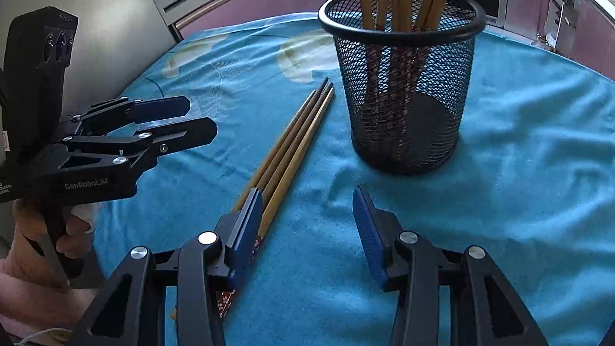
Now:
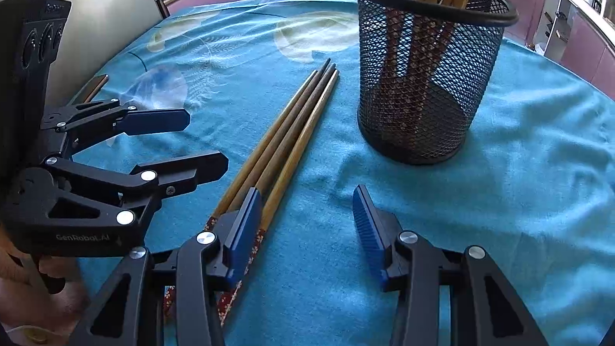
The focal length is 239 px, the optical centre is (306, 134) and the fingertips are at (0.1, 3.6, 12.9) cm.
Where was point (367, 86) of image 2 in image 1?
[353, 107]
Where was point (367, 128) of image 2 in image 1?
[358, 143]
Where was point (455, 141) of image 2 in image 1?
[442, 150]
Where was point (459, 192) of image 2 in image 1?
[450, 199]
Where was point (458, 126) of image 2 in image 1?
[442, 137]
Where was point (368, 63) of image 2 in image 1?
[352, 86]
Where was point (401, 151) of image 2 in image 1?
[390, 163]
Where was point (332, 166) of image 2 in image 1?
[325, 180]
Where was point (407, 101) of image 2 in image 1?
[390, 117]
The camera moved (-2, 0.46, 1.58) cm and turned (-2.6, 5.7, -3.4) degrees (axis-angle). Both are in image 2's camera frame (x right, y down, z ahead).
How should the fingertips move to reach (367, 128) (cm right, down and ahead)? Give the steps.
In image 1: (358, 143)
Lens distortion: small
Corrected for the turn = (358, 143) rotated by (2.6, -5.7, 3.4) degrees = (333, 134)
Parallax in x = 333 − 367 = -34 px
Pixels from centre = 333 − 306 = 27 px
Depth = (focal length × move right − pixels from centre × move ahead) / parallax = (239 × (-2) − 27 × 1.58) / (-34) = (-478 − 42.66) / (-34) = -520.66 / (-34) = 15.3 cm
Right of the camera = (x − centre x) × depth / focal length = (367 − 306) × 15.3 / 239 = 3.9 cm
Down from the camera = (y − centre y) × depth / focal length = (128 − 134) × 15.3 / 239 = -0.4 cm
From the fingertips = (right, down, depth) − fingertips = (3.9, -0.4, 15.3) − (0.1, 3.6, 12.9) = (3.8, -4.0, 2.4) cm
Between the fingers? no
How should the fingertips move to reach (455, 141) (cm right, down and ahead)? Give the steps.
In image 1: (442, 150)
Lens distortion: too large to triangulate
Estimated depth ≈ 12.5 cm
Right of the camera ≈ 9.1 cm
Down from the camera ≈ 0.4 cm
From the fingertips = (right, down, depth) − fingertips = (9.1, 0.4, 12.5) − (0.1, 3.6, 12.9) = (9.0, -3.2, -0.4) cm
Between the fingers? no
